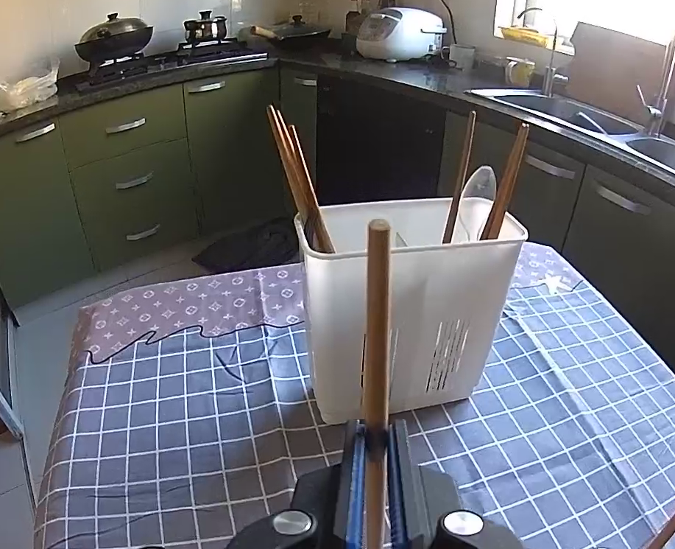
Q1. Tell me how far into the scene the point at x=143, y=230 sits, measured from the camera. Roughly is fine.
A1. 1.70 m.

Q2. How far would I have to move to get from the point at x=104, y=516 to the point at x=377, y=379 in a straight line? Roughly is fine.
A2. 0.28 m.

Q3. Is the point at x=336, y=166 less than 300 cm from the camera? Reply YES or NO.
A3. YES.

